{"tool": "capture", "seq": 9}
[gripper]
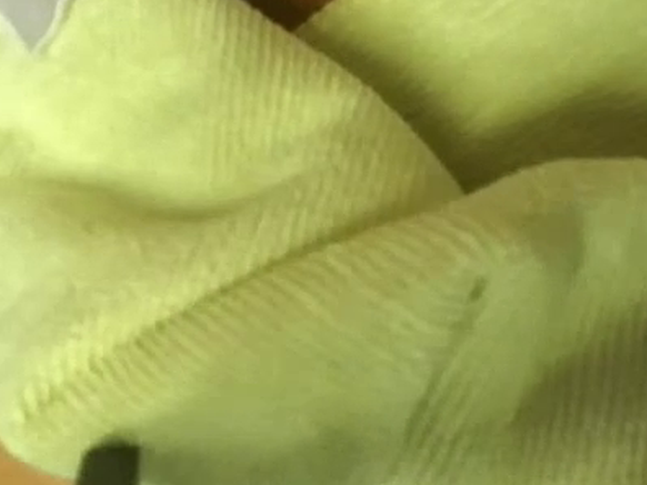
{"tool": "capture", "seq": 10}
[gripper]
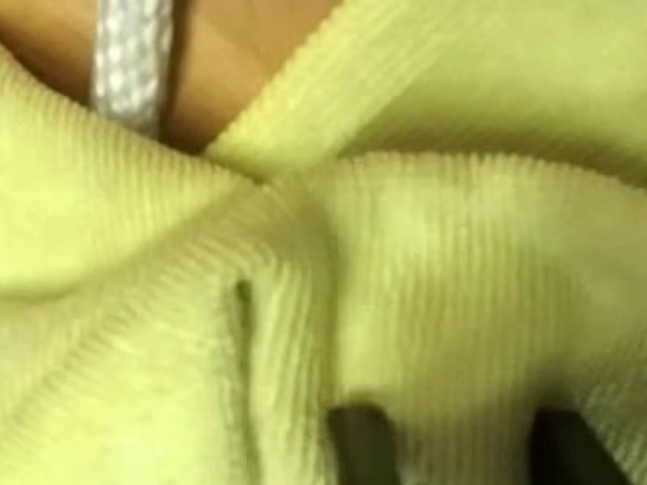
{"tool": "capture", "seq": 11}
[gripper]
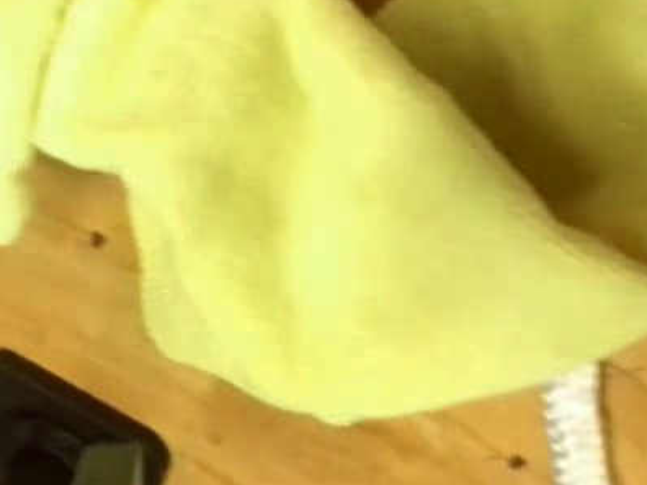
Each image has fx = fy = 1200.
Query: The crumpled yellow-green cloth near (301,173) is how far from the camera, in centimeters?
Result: It's 23.2 centimeters away.
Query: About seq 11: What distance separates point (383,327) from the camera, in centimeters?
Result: Its depth is about 23.3 centimeters.
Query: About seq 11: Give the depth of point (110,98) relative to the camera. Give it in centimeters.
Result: Depth: 23.5 centimeters.
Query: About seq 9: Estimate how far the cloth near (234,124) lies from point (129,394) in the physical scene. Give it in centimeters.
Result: approx 4.3 centimeters
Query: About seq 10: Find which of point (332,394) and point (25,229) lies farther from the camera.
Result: The farther one is point (25,229).
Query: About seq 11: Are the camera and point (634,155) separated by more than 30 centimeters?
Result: No.
